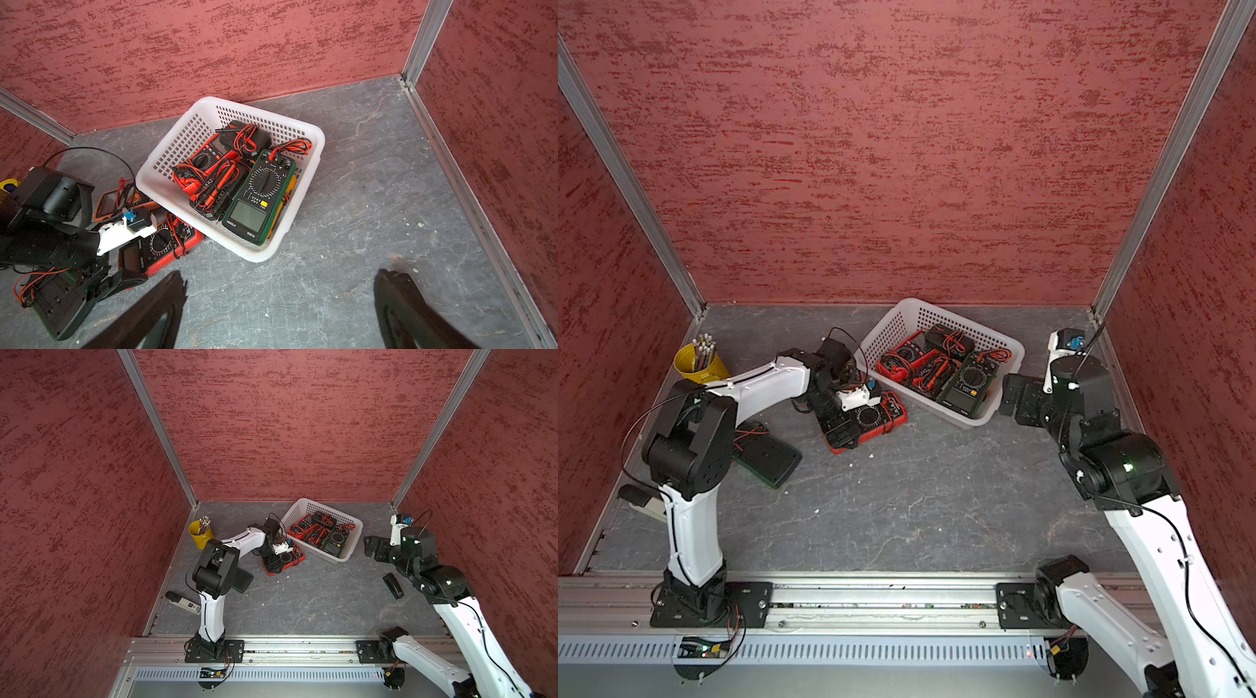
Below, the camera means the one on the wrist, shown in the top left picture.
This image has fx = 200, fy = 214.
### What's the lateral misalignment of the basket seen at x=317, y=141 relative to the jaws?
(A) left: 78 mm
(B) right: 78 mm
(B)

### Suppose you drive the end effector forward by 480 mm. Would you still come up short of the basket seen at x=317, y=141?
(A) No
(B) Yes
(A)

